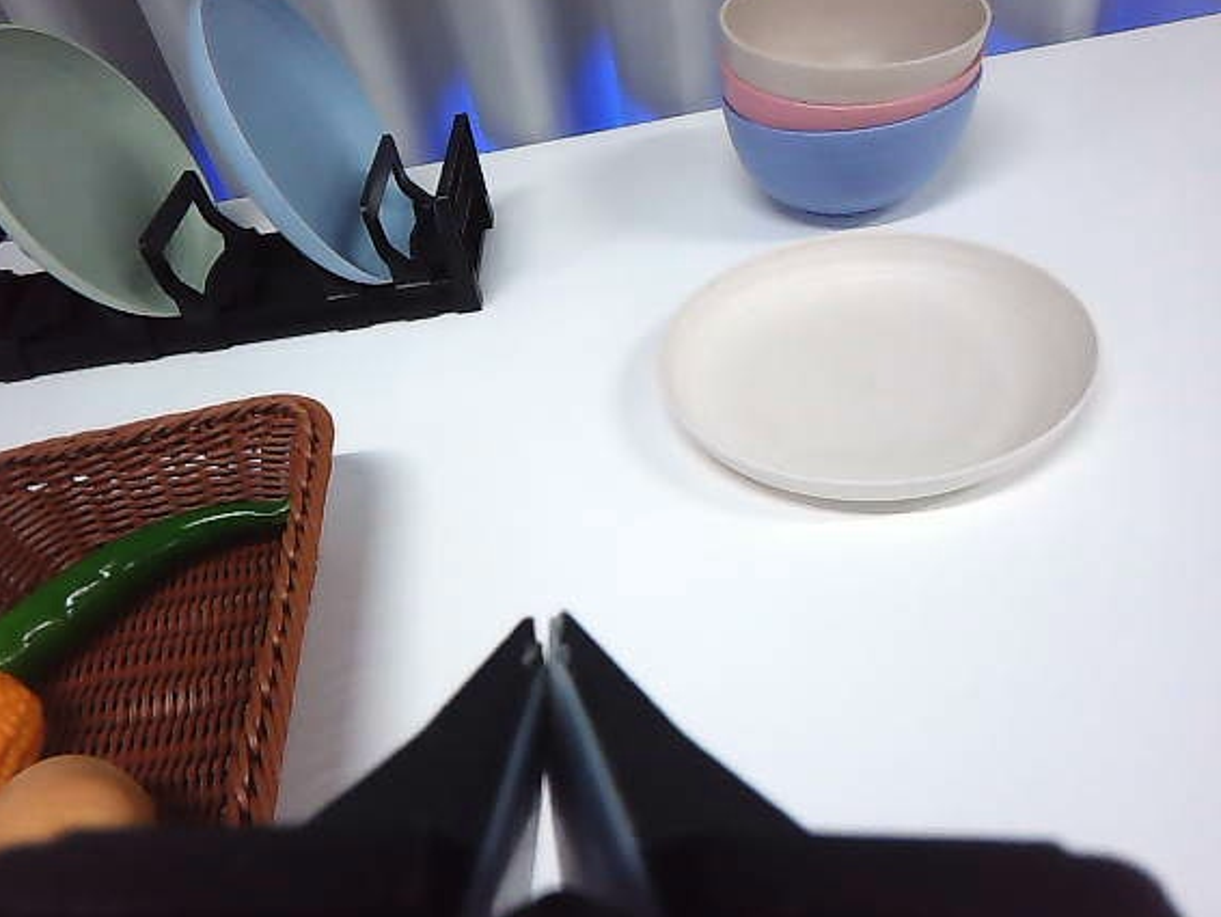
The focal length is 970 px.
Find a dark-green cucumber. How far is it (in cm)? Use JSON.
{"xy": [102, 583], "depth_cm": 42.8}
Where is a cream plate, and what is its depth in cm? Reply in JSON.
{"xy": [876, 361], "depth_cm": 49.6}
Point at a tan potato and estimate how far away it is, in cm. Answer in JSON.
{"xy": [46, 805], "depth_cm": 30.9}
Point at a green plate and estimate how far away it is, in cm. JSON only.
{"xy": [59, 156], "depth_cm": 60.8}
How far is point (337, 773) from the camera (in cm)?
38.0
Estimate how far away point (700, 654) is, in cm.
39.1
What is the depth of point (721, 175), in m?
0.683
